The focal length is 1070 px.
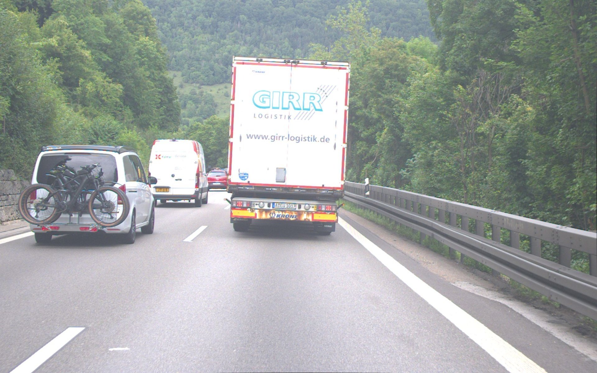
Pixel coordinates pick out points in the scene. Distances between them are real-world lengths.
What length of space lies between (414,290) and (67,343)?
6.10 meters

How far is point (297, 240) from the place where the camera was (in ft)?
75.0

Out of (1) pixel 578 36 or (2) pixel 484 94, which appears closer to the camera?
(1) pixel 578 36

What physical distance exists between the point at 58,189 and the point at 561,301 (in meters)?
10.1

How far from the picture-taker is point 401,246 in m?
22.5

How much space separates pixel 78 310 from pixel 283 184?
1148 centimetres

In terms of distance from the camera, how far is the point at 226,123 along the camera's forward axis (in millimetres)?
22189

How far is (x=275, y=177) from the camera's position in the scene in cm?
2235

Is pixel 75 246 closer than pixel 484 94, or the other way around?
pixel 75 246

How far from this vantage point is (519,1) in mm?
28729

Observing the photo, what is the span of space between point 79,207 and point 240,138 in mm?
4913

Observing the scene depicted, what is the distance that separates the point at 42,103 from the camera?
30055 millimetres

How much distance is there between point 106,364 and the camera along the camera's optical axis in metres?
8.04

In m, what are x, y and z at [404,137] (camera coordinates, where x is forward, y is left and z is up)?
(70.50, -7.15, 2.98)

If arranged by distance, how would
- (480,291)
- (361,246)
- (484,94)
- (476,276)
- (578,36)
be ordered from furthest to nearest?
(484,94) → (578,36) → (361,246) → (476,276) → (480,291)

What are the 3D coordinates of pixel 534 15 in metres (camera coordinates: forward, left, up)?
(28.74, -6.41, 4.48)

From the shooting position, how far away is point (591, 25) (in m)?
24.5

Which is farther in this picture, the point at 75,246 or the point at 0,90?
the point at 0,90

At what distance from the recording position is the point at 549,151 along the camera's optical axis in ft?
114

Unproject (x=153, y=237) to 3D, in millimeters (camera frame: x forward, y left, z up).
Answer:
(22613, 3042, -1157)

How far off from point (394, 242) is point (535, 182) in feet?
37.7

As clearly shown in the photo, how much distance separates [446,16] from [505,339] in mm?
41769

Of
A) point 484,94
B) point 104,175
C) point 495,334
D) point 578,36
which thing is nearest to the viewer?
point 495,334
